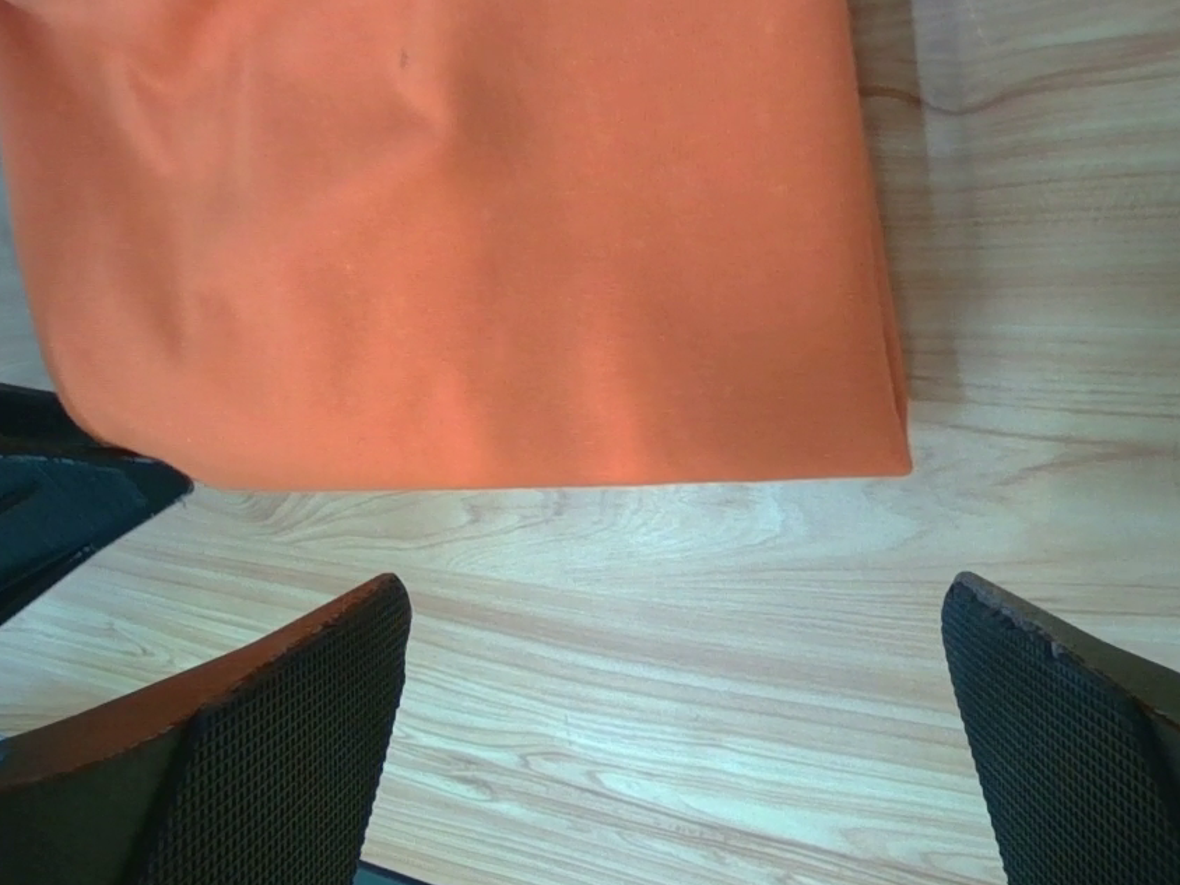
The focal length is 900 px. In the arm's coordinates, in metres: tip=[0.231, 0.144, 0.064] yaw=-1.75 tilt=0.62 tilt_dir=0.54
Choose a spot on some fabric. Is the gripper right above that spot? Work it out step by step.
Fabric: at (450, 234)
Spot straight below the gripper: (756, 499)
Gap right in the picture ≈ -0.059 m
Gap up in the picture ≈ 0.049 m
Picture right, in the arm's axes = (cos(yaw), sin(yaw)) = (cos(-1.75), sin(-1.75)) = (-0.178, -0.984)
Picture up, in the arm's axes = (-sin(yaw), cos(yaw)) = (0.984, -0.178)
Move = gap right * picture right + gap up * picture up = -0.059 * (-0.178, -0.984) + 0.049 * (0.984, -0.178) = (0.059, 0.049) m
Target = tip + move = (0.231, 0.144) + (0.059, 0.049) = (0.290, 0.193) m
Length of the move = sqrt(0.059^2 + 0.049^2) = 0.077 m
Lined up (within 0.02 m)? 0.077 >= 0.02, so no
